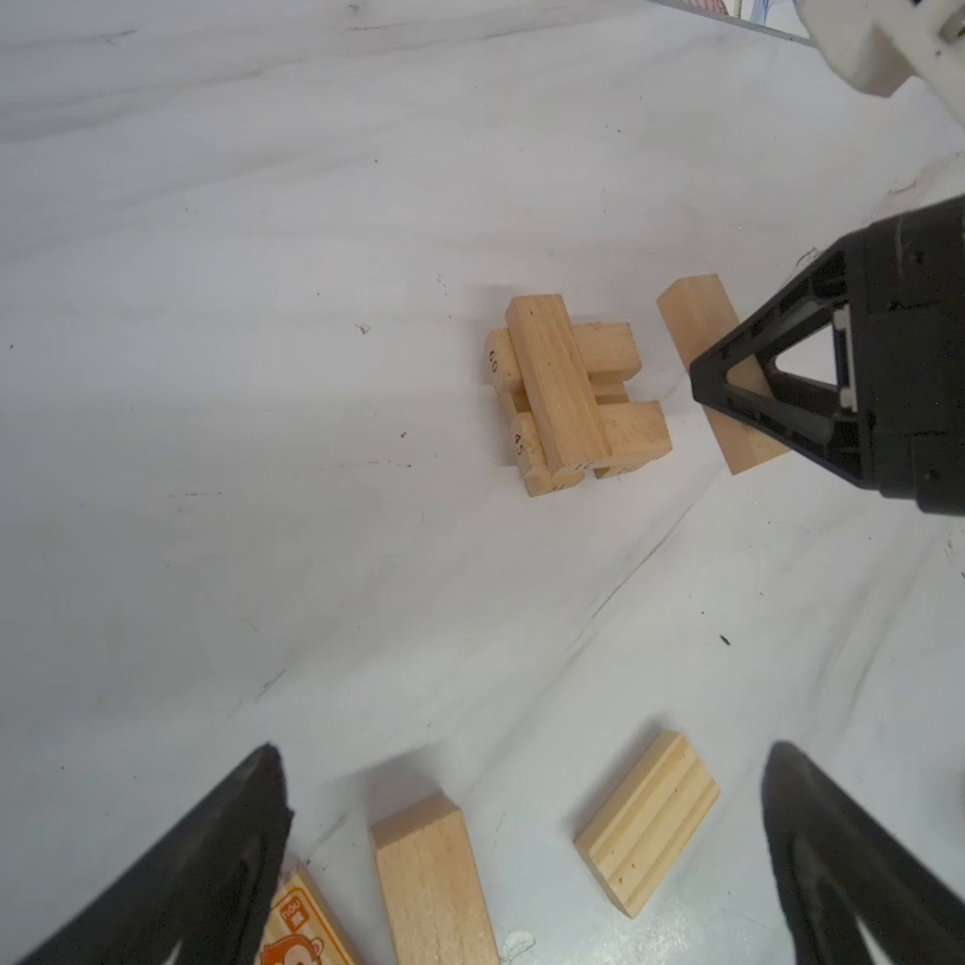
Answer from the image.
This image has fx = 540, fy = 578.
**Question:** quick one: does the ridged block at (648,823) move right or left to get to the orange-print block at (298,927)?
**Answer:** left

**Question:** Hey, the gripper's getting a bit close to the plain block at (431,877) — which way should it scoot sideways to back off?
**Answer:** right

